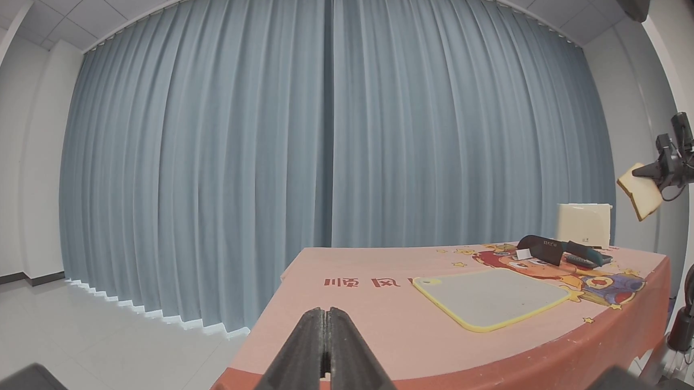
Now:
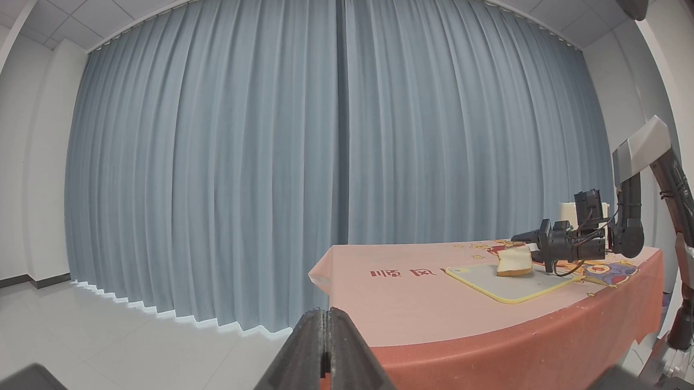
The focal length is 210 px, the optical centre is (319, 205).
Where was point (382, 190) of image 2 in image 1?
[368, 191]
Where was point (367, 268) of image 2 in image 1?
[325, 275]
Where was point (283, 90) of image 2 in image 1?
[268, 88]
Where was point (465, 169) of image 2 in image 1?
[458, 168]
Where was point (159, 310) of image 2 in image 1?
[147, 310]
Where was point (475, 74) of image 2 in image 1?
[469, 69]
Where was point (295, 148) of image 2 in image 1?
[279, 146]
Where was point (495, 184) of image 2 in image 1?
[490, 185]
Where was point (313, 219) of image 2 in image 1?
[296, 219]
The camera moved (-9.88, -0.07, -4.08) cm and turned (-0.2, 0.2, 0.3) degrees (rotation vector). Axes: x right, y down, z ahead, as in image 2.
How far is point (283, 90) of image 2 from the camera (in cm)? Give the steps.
In image 1: (268, 88)
Lens distortion: too large to triangulate
Depth ~ 125.5 cm
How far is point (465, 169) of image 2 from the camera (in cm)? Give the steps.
In image 1: (458, 168)
Lens distortion: too large to triangulate
Depth ~ 118.2 cm
